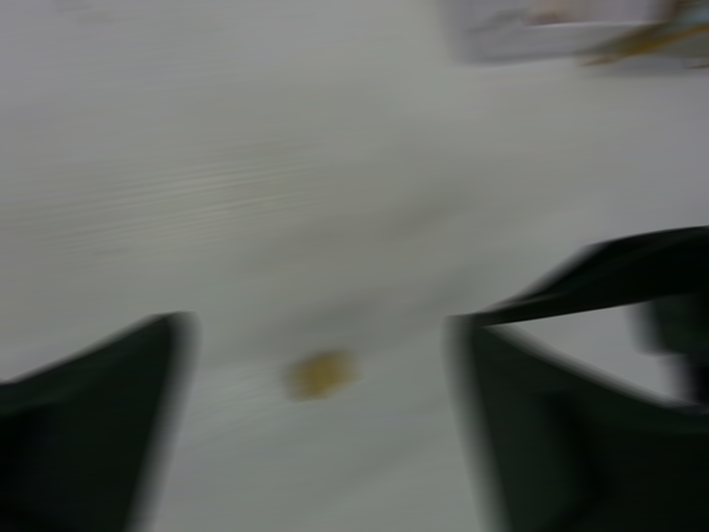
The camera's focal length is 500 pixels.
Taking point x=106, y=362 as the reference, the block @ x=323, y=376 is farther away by 23 cm.
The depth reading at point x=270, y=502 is 32 cm.
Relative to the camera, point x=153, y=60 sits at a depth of 29 cm.
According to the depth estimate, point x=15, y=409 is 7 cm from the camera.
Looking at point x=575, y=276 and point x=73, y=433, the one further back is point x=575, y=276.
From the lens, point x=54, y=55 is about 26 cm away.
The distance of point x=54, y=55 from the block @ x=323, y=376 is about 24 cm.
